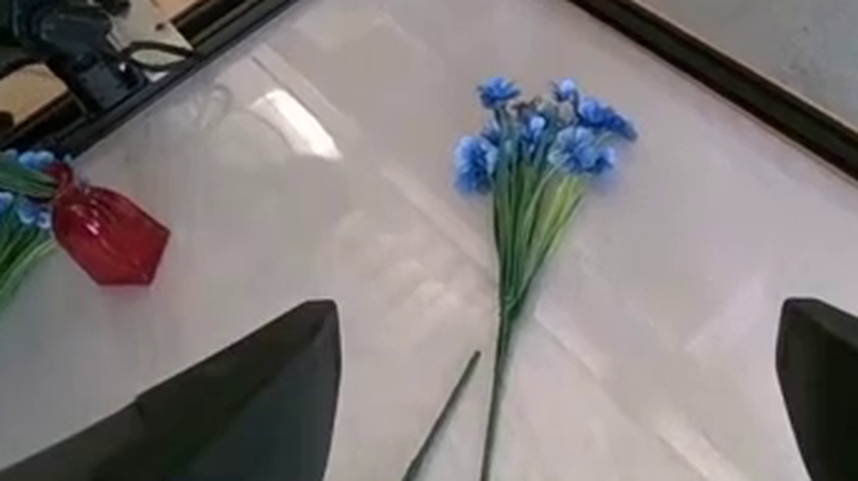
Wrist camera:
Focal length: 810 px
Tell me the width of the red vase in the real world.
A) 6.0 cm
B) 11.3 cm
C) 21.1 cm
A
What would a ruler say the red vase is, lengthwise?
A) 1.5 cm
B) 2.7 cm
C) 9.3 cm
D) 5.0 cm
C
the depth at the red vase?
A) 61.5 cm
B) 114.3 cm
A
